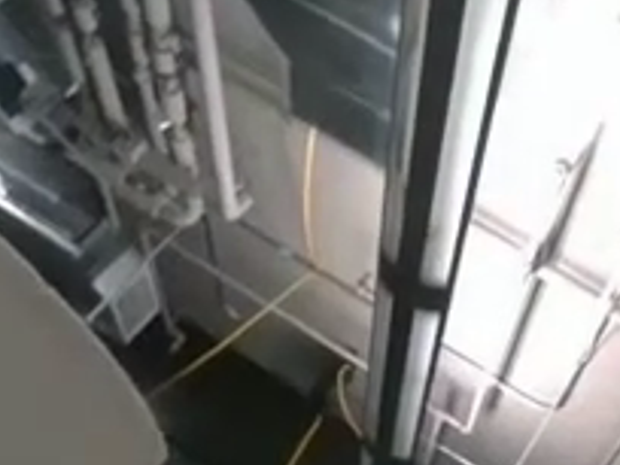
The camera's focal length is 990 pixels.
1. dist the point at x=28, y=360 to the point at x=144, y=326 in m? Tell me briefly.
Around 5.43m, point to point.
2. Which is closer: the point at x=223, y=278, the point at x=354, y=113? Answer in a sentence.
The point at x=354, y=113 is closer to the camera.
3. Please compute the straight-line distance between the point at x=466, y=265 and the point at x=223, y=278. Use m. Answer in a sentence.
My estimate is 1.63m.
4. Which of these is closer to the viewer: the point at x=28, y=360 or the point at x=420, y=89? Answer in a sentence.
The point at x=28, y=360 sits closer.
5. The point at x=144, y=326 or the point at x=466, y=265: which one is farther away from the camera? Answer in a sentence.
The point at x=144, y=326 is more distant.
6. how far away is the point at x=338, y=138 from the camera in this shot
Use m. Answer in a sentence.
It's roughly 2.61m from the lens.
